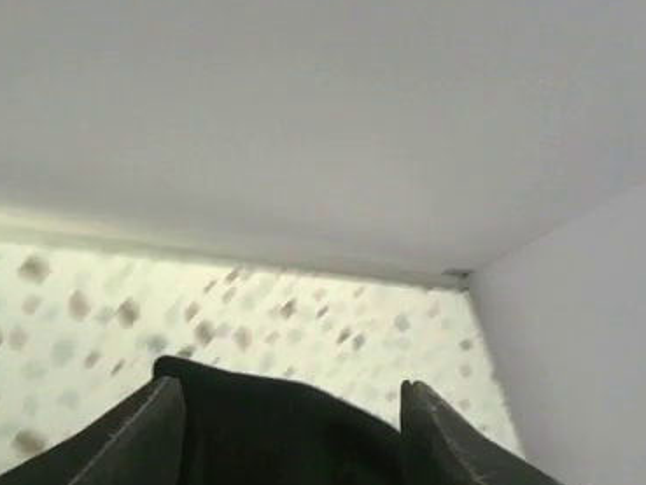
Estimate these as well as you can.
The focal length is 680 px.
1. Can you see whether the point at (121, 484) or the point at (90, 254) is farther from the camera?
point at (90, 254)
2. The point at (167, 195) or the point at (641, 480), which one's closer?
point at (167, 195)
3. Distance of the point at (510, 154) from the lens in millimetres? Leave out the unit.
669
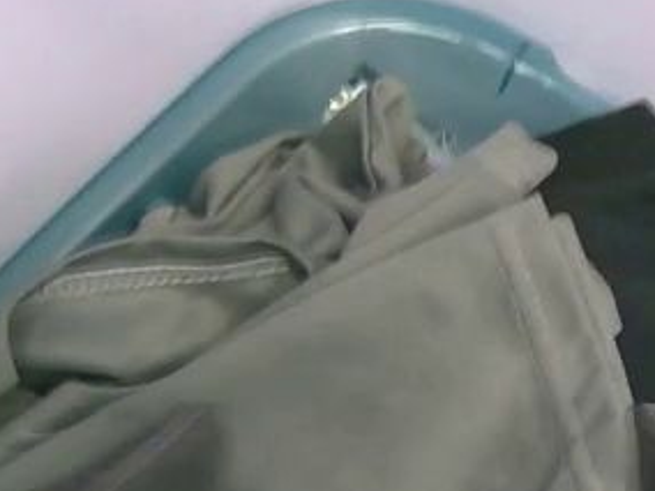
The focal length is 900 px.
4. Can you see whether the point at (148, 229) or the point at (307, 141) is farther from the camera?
point at (307, 141)
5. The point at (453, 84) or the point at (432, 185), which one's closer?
point at (432, 185)
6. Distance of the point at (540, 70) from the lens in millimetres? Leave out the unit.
311
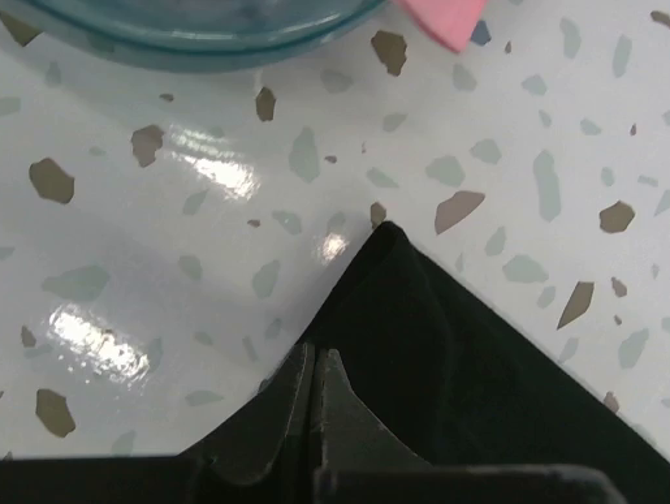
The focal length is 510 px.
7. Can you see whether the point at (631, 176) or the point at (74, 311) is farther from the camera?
point at (631, 176)
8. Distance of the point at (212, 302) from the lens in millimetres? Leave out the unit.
210
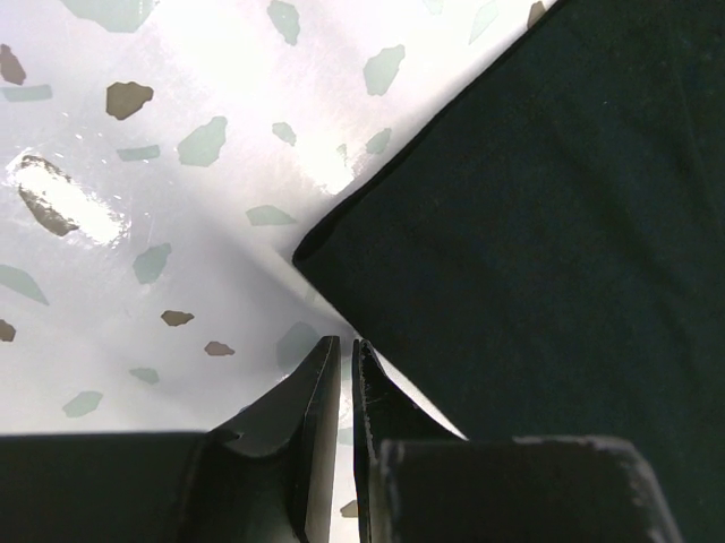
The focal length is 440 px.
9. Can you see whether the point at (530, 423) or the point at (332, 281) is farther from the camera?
point at (530, 423)
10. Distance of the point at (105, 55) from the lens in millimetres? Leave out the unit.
112
